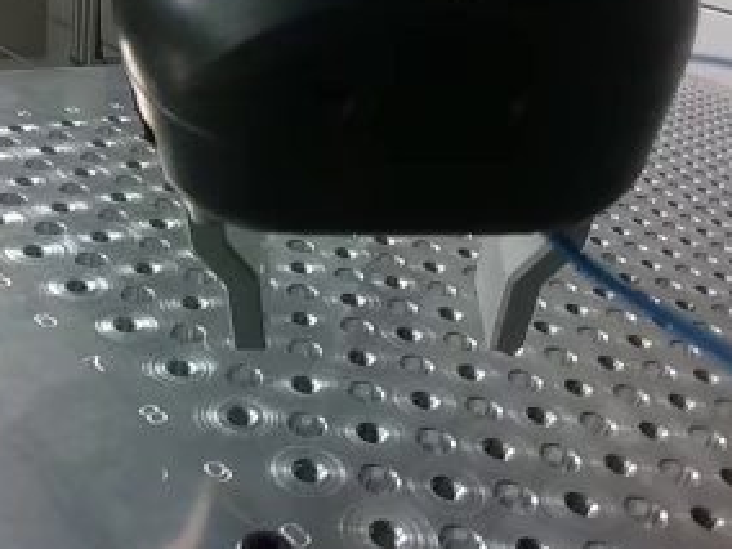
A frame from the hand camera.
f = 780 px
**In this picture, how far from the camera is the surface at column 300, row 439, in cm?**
About 16.0 cm from the camera.

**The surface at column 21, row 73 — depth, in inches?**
Maybe 12.7 in.

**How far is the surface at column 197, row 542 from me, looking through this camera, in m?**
0.130 m.

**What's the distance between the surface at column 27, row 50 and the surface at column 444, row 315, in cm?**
I'd say 263.6 cm.

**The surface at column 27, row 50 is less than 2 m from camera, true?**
No

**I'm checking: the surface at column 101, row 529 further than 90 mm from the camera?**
Yes

